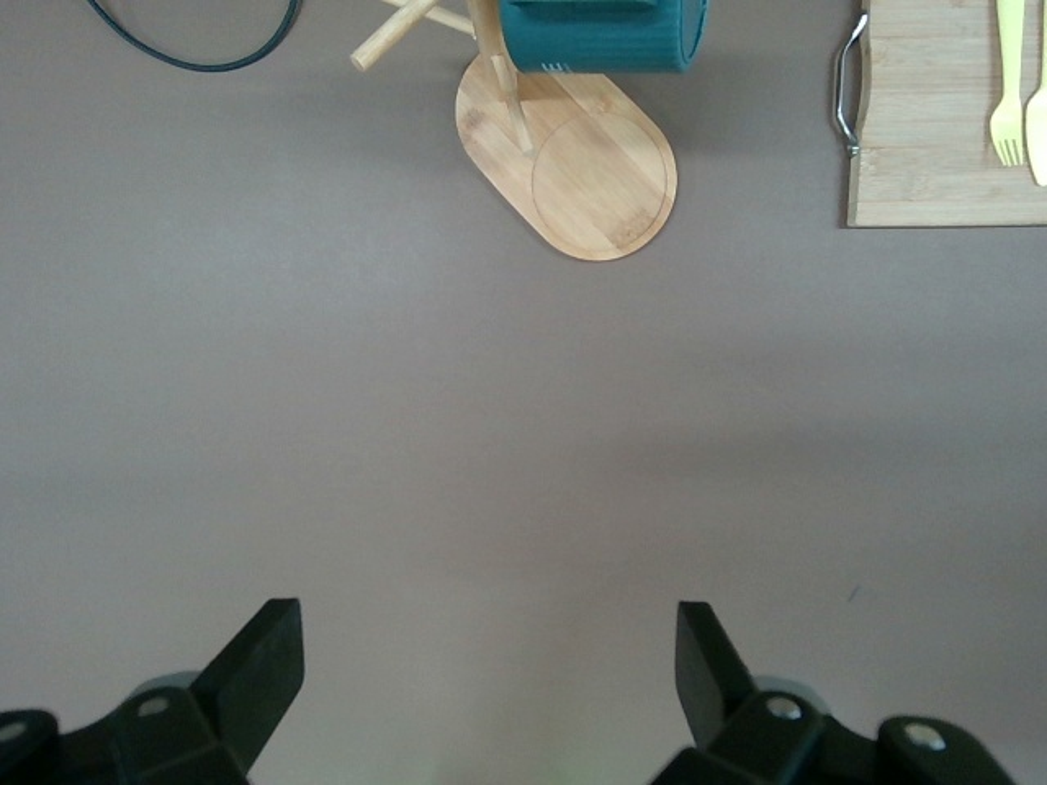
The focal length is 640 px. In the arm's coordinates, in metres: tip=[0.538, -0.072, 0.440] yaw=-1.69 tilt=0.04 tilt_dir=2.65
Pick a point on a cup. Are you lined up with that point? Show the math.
Cup: pixel (602, 35)
Going straight down, the gripper lands at: (525, 405)
Error right in the picture: about 0.050 m
Error up in the picture: about 0.227 m
Picture right, in the arm's axes = (cos(yaw), sin(yaw)) = (cos(-1.69), sin(-1.69)) = (-0.119, -0.993)
Picture up, in the arm's axes = (-sin(yaw), cos(yaw)) = (0.993, -0.119)
Move = error right * picture right + error up * picture up = 0.050 * (-0.119, -0.993) + 0.227 * (0.993, -0.119) = (0.219, -0.077) m
Target = tip + move = (0.538, -0.072) + (0.219, -0.077) = (0.757, -0.149) m
Distance to move = sqrt(0.219^2 + (-0.077)^2) = 0.232 m
Lined up (within 0.02 m)? 0.232 >= 0.02, so no
